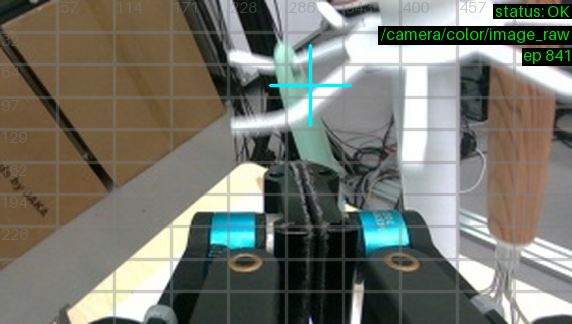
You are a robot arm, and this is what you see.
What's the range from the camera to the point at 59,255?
182 cm
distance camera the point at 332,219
8 cm
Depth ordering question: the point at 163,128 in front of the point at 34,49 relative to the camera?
no
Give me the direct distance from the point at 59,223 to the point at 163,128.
73 cm
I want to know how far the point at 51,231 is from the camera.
194 cm
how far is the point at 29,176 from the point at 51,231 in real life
31 cm
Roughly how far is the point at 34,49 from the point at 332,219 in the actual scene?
198 cm
